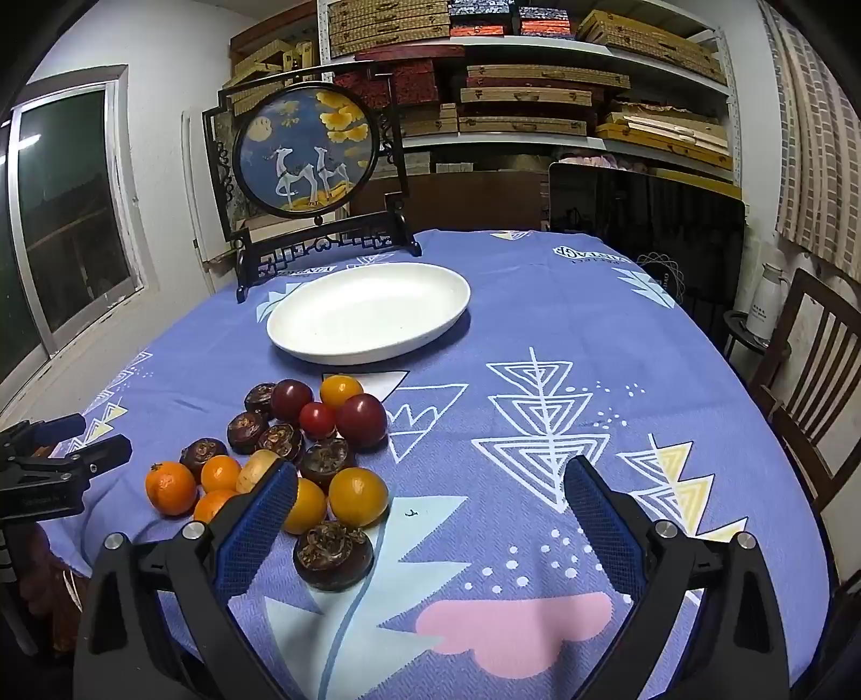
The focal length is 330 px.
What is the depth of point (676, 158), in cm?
92.2
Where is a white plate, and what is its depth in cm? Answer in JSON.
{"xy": [366, 314], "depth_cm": 42.5}
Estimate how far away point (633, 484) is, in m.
0.187
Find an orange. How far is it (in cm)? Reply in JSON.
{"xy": [357, 492], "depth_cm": 17.9}
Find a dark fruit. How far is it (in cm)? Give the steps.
Pixel: (363, 421)
Edge pixels: (344, 402), (381, 439)
Size in pixels = sqrt((381 - 344)**2 + (439 - 402)**2) = 52 px
True size ~ 3.8 cm
Depth = focal length * true size / size in pixels = 330 * 3.8 / 52 = 24.1 cm
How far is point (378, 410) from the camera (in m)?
0.236
